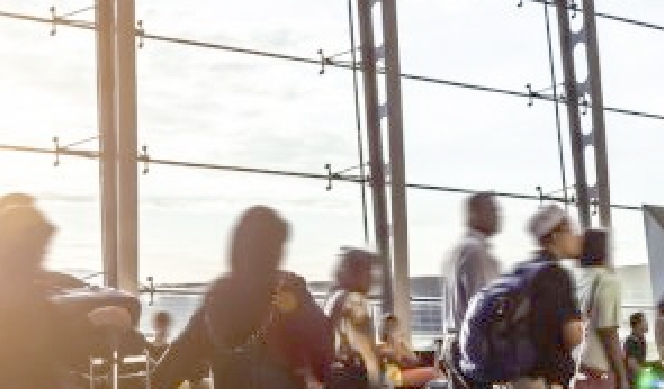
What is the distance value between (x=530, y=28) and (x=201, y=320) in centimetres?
832

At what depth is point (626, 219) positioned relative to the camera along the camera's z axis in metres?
11.1

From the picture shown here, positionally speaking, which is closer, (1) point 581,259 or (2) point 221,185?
(1) point 581,259

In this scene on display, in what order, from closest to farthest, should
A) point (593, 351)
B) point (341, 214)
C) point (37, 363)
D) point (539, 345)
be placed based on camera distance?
point (37, 363), point (539, 345), point (593, 351), point (341, 214)

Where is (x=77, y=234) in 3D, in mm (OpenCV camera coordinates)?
(-1802, 285, 7598)

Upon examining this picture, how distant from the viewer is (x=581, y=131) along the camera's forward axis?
1084cm

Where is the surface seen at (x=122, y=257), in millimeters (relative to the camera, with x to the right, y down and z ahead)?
(-1475, 443, 7583)

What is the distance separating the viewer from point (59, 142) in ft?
24.8

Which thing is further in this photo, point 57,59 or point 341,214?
point 341,214

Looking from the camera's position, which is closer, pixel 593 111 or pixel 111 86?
pixel 111 86

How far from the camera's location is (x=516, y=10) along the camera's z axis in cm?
1069

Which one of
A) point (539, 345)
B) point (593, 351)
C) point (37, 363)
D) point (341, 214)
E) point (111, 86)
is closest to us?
point (37, 363)

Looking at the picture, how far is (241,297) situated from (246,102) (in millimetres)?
5881

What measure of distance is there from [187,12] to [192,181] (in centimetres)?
129

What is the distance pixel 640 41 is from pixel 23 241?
972cm

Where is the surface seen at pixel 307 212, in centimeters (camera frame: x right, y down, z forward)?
(-21, 15, 898)

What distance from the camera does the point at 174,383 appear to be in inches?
117

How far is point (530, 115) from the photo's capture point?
10633 mm

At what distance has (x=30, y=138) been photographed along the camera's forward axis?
744cm

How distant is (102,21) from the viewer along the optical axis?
7.80 meters

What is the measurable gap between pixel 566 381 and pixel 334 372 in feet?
2.70

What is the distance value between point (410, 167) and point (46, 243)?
676cm

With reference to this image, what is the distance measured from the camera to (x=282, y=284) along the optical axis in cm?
305
